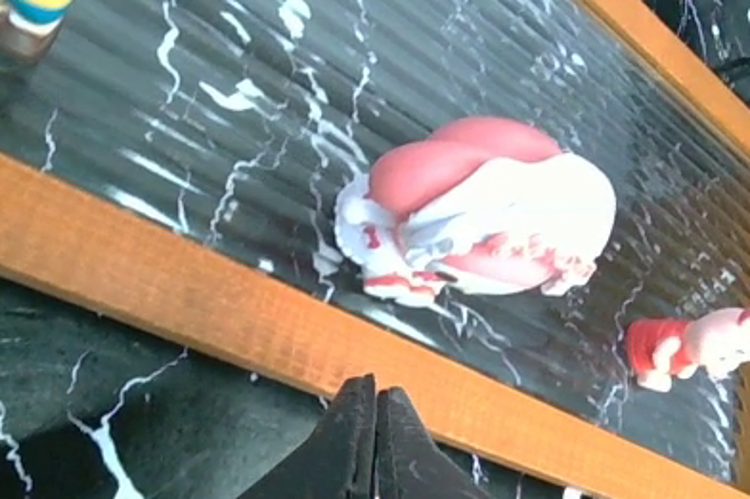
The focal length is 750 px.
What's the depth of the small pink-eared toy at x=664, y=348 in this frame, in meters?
About 0.238 meters.
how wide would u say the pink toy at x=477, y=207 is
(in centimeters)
3.8 centimeters
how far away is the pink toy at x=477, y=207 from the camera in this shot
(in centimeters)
It's roughly 14.4 centimeters from the lens.
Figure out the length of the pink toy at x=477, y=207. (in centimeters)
It measures roughly 6.7 centimeters.
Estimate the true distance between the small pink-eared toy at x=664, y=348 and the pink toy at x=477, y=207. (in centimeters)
Roughly 12.2 centimeters in a straight line.
